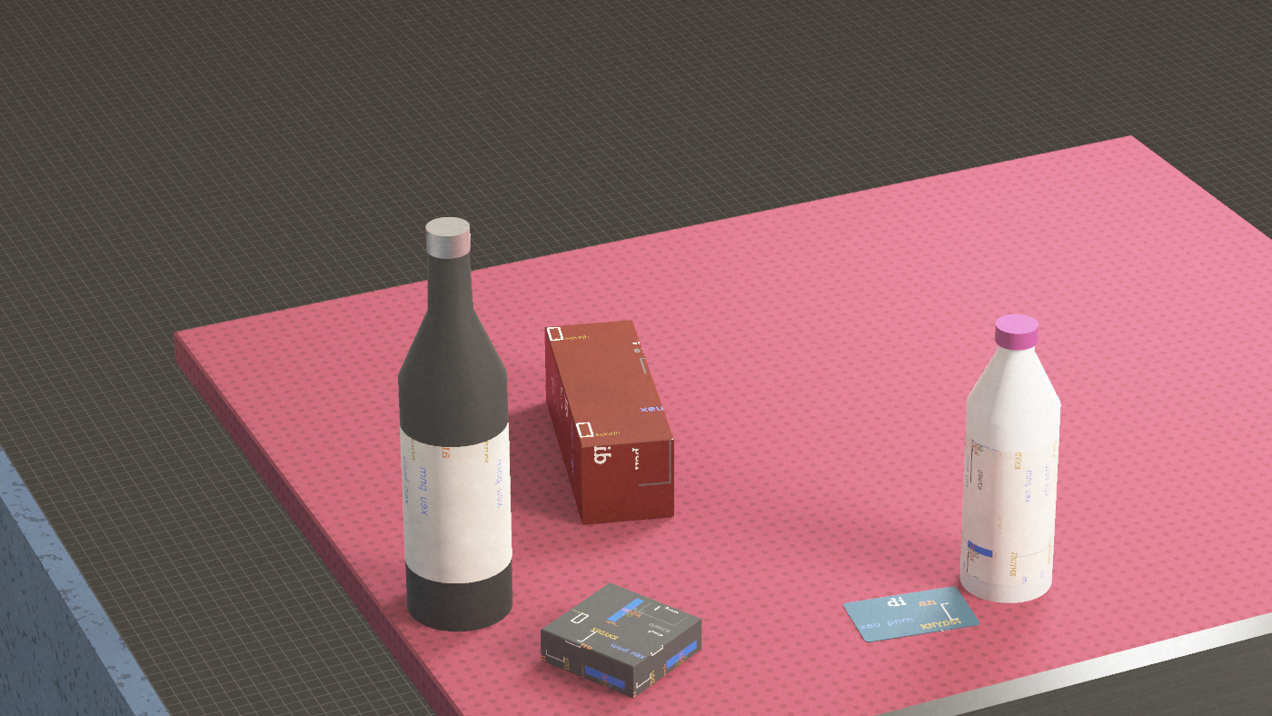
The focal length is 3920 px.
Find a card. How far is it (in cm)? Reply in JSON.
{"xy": [910, 614], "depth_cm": 279.5}
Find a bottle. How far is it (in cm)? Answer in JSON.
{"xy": [1010, 471], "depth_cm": 275.8}
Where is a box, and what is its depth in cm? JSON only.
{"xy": [621, 640], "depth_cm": 271.9}
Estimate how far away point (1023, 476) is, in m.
2.76
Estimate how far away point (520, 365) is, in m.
3.13
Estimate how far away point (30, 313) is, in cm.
515.6
